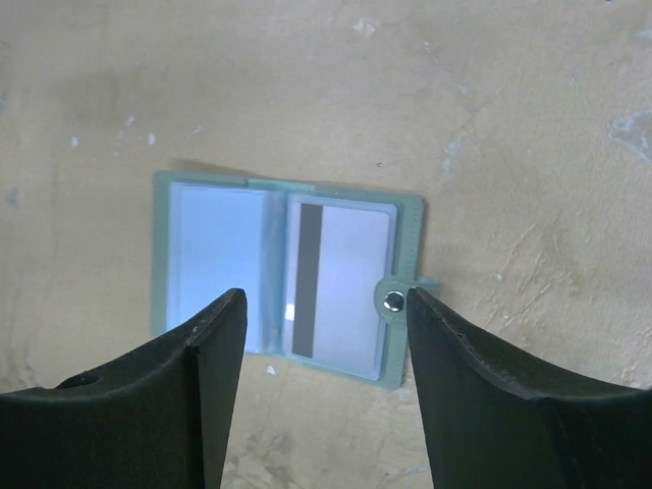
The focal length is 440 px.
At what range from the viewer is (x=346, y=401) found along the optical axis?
25.2 cm

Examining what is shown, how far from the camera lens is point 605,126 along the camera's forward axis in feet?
0.610

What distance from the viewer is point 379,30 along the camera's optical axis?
0.219m

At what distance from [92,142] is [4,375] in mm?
232

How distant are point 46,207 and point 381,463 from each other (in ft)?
0.975

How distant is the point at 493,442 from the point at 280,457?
9.28 inches

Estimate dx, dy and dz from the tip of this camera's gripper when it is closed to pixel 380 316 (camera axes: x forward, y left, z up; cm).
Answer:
(8.4, -2.9, -2.0)

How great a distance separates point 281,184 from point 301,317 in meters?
0.075

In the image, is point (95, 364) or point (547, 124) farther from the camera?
point (95, 364)

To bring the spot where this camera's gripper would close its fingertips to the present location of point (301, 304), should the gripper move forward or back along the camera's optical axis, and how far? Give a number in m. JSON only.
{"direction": "forward", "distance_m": 0.097}

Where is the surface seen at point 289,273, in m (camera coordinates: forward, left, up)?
(0.247, 0.020, -0.016)

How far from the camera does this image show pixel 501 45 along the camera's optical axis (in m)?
0.198

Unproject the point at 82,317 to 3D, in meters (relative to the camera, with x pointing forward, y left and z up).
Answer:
(0.332, 0.184, -0.055)

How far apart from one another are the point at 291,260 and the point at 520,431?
19.2 centimetres

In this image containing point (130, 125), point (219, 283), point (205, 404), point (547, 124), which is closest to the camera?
point (205, 404)

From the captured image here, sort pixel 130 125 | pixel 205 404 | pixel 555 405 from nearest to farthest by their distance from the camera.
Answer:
pixel 555 405 < pixel 205 404 < pixel 130 125

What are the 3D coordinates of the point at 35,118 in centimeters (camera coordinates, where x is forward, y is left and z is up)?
(32.4, 21.3, 9.2)

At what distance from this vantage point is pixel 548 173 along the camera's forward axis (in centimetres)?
19.7

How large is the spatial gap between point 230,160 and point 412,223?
11.4 centimetres

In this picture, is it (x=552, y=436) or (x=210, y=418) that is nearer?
(x=552, y=436)

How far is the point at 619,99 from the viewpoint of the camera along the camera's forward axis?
0.600ft

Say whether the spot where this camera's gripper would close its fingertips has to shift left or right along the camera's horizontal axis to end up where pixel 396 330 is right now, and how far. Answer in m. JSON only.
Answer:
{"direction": "right", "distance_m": 0.037}

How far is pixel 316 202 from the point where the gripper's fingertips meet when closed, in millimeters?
97

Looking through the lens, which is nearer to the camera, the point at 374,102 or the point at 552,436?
the point at 552,436

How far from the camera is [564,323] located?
201 millimetres

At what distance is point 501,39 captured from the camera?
0.198m

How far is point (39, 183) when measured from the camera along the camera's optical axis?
332 millimetres
